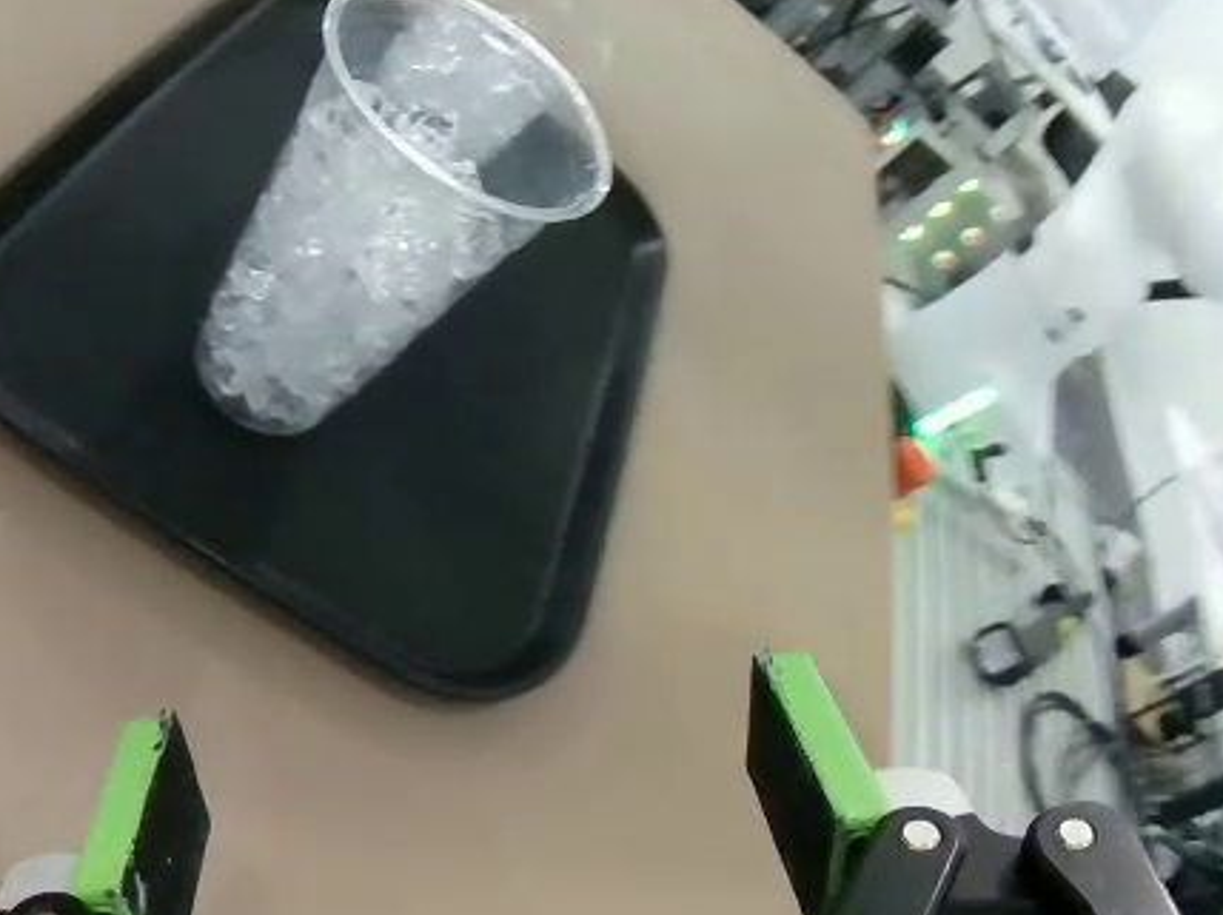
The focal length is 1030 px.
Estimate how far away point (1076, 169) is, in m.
2.770
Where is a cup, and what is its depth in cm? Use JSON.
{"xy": [349, 292], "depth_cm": 29.2}
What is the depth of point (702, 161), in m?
0.659
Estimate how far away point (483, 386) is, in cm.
43.5
